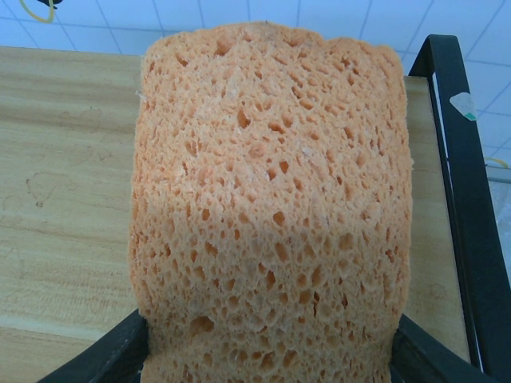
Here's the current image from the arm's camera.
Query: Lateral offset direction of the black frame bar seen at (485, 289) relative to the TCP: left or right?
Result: Right
